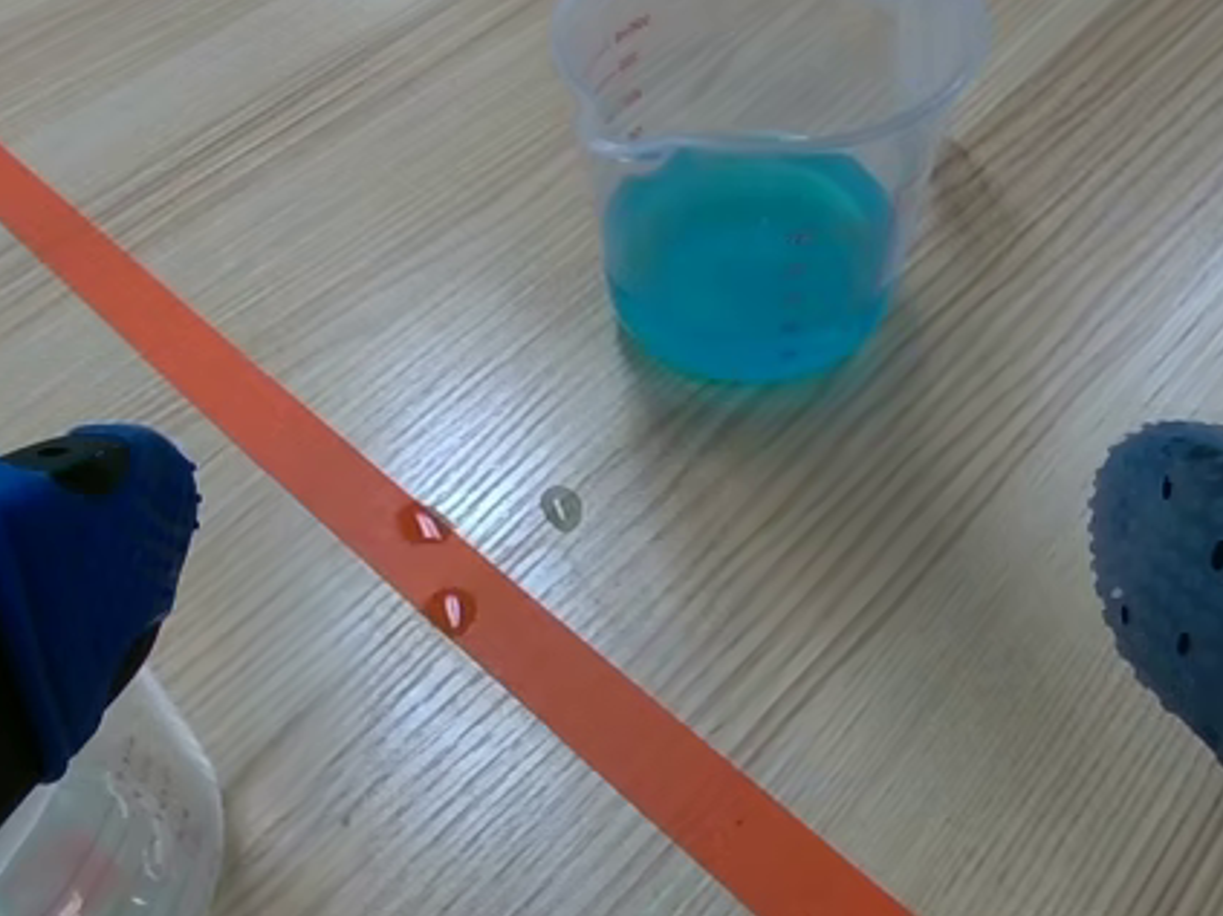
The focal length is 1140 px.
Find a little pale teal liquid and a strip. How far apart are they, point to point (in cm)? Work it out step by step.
Little pale teal liquid: at (741, 258), depth ≈ 25.4 cm
Strip: at (825, 908), depth ≈ 21.2 cm
Offset across the image ≈ 12.8 cm
Depth offset = 25.4 − 21.2 = 4.2 cm
Total distance = √(offset across the image² + depth offset²) = √(12.8² + 4.2²) = 13.5 cm
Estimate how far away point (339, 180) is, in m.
0.363
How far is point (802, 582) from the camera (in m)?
0.257
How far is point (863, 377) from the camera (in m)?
0.291
